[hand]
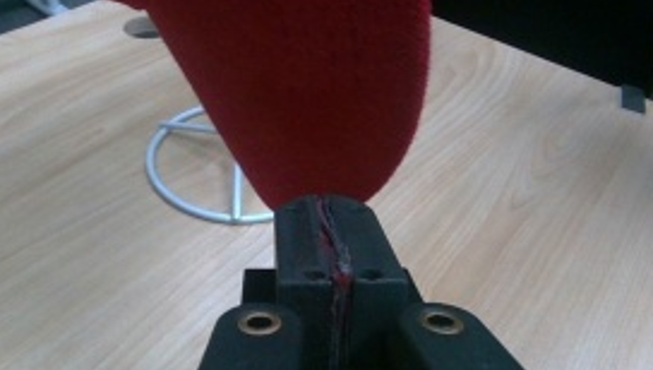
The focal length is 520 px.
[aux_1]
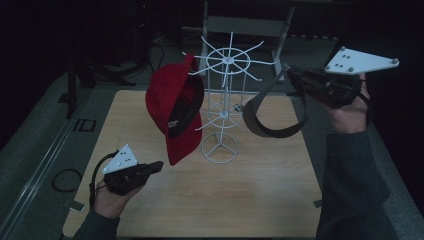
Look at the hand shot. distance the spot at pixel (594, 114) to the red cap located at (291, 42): 47.8 centimetres
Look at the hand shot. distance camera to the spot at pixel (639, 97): 55.3 centimetres
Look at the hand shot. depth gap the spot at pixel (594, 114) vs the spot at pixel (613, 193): 8.6 centimetres
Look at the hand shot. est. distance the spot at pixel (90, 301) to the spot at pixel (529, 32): 90.3 centimetres
